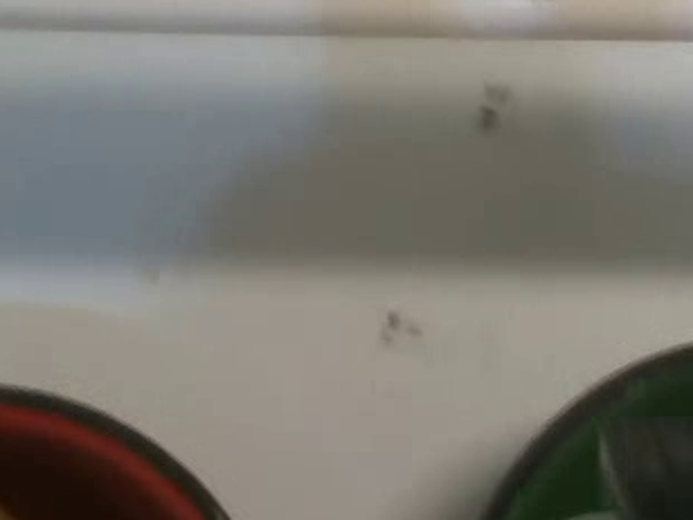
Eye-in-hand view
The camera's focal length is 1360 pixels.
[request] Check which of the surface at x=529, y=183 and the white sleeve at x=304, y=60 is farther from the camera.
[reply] Not visible
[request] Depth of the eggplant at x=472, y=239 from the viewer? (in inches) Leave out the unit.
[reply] Can't see any eggplant
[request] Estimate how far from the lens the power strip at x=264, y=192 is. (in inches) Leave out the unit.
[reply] No power strip visible
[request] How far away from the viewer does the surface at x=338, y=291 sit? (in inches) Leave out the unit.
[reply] 15.0
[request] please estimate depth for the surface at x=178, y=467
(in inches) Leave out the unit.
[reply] 12.0
